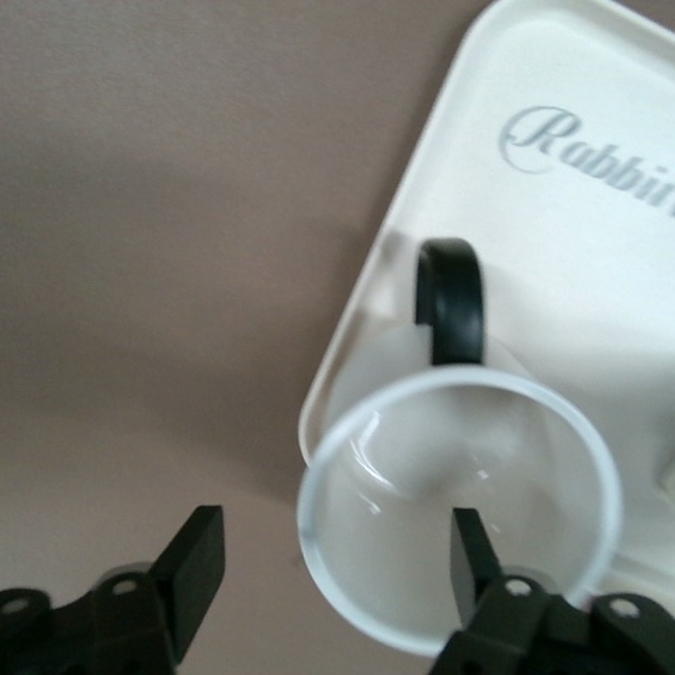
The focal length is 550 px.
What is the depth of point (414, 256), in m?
0.225
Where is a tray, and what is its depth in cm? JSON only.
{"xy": [626, 179], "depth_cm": 21.9}
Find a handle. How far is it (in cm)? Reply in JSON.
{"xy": [447, 277], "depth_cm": 15.8}
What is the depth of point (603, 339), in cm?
23.6
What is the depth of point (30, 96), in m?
0.211
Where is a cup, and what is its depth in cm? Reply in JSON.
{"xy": [442, 425], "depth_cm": 24.4}
